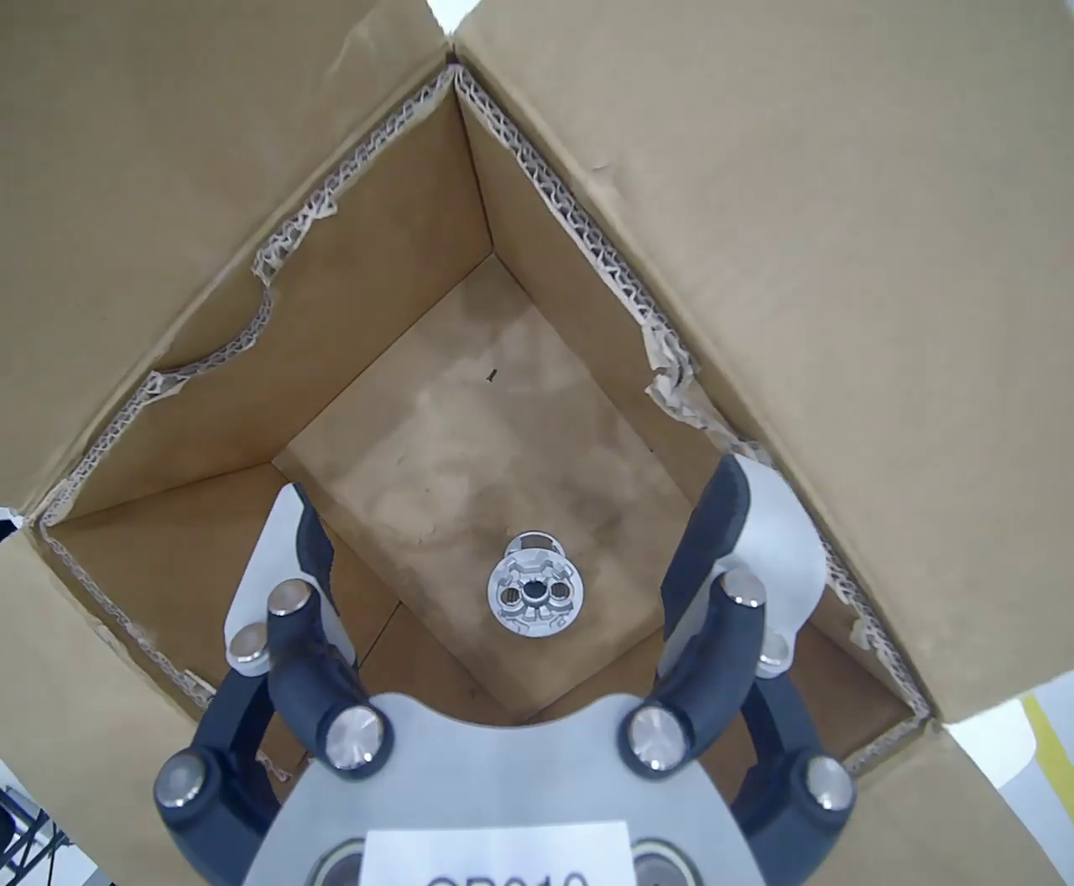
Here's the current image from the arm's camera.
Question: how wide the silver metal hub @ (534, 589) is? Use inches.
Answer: 2.2 in

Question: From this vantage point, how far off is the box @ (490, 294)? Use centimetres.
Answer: 27.3 cm

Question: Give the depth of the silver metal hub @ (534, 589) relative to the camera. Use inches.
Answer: 9.4 in

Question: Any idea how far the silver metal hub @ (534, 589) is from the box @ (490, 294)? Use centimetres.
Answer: 19.2 cm

